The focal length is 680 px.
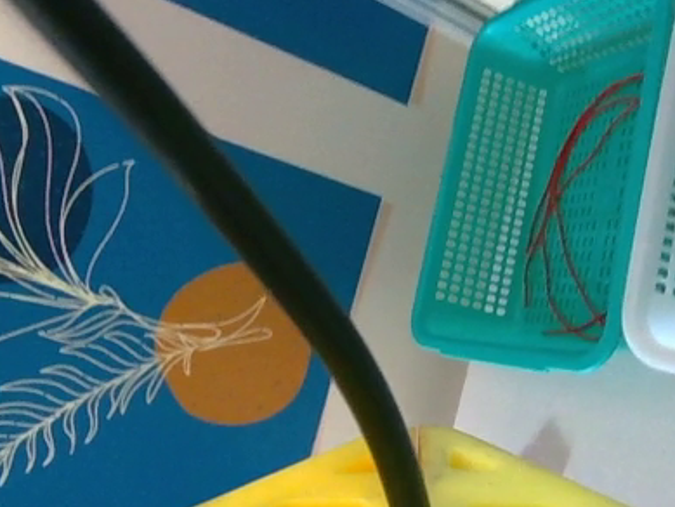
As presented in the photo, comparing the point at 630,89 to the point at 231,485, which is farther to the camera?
the point at 231,485

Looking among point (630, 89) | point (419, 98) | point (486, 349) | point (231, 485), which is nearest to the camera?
point (486, 349)

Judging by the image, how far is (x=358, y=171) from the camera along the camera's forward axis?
740 mm

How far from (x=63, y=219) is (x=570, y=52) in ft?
1.70

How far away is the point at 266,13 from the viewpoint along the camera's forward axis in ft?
2.27

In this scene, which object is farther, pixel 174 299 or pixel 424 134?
pixel 424 134

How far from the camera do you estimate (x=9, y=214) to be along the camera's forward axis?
0.61m

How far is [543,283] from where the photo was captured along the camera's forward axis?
659mm

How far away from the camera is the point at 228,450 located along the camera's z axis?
0.69 meters

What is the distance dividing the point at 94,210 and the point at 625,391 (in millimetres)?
488

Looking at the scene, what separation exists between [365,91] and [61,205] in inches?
12.77

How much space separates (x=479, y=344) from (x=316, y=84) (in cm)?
32.6

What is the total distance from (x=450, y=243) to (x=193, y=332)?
0.867 feet

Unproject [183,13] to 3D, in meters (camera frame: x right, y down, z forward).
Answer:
(-0.147, -0.231, 0.659)

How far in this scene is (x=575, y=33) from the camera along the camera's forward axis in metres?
0.65

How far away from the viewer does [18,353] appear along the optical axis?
62.0 cm

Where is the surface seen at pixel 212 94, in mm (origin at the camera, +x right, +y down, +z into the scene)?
(-121, -156, 674)

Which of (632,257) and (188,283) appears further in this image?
(188,283)

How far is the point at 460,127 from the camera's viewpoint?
2.278 ft

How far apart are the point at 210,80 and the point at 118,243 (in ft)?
0.58

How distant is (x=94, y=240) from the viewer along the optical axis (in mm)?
640

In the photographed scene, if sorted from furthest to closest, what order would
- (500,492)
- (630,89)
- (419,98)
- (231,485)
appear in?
(419,98) > (231,485) > (630,89) > (500,492)

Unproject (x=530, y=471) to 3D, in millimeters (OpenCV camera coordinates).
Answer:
(22, 25, 78)
